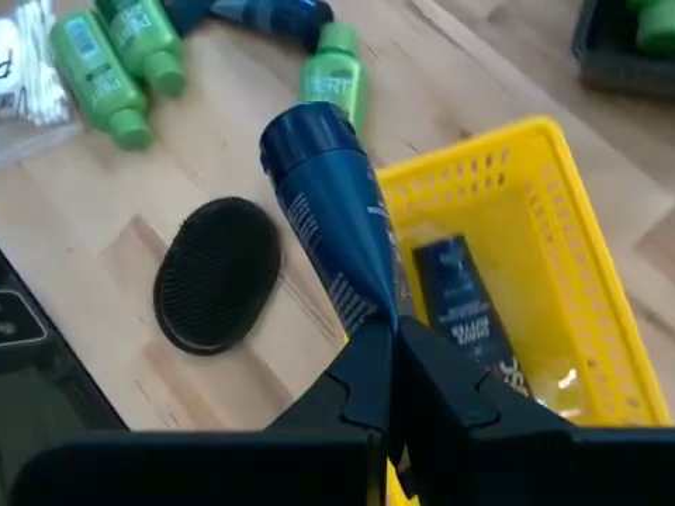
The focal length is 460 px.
camera proximity pixel (65, 99) vs pixel (416, 132)	pixel (416, 132)
camera proximity pixel (179, 378) vs pixel (567, 170)	pixel (567, 170)
Distance (pixel (416, 132), pixel (260, 373))	0.166m
pixel (142, 298) depth	0.291m
estimated depth of pixel (260, 373)	0.268m
pixel (55, 380) camera depth	0.298m
